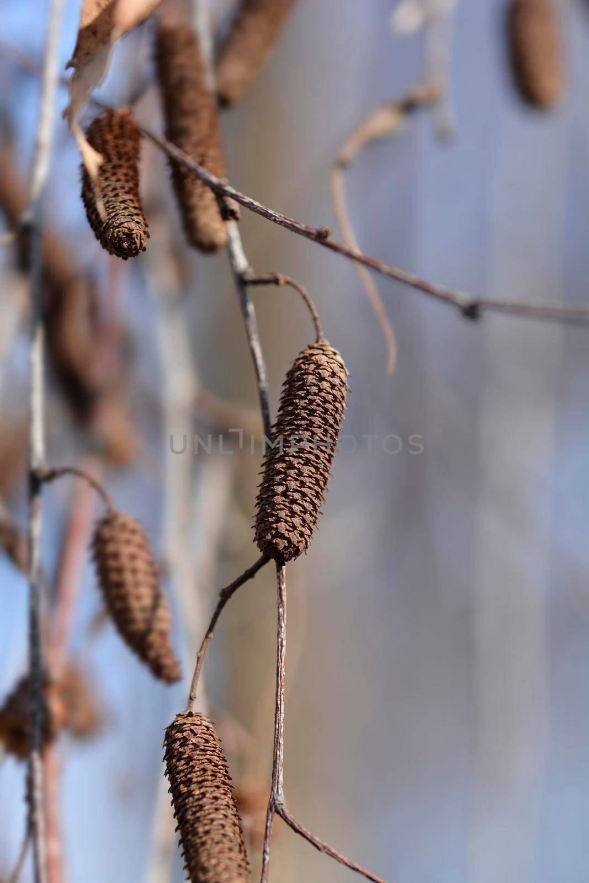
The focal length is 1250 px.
1. Does the camera see the brown seed cone at (191, 132) from a shorter distance than the surface at (313, 477)?
No
2. Next, the distance between the brown seed cone at (191, 132) and the surface at (86, 74).
3.1 cm
3. What distance is the surface at (6, 742) from the camera at?
18.4 cm
4. Estimate depth: the surface at (106, 176).
13.4 cm
5. What's the camera's distance to the surface at (86, 74)?
13.6 cm
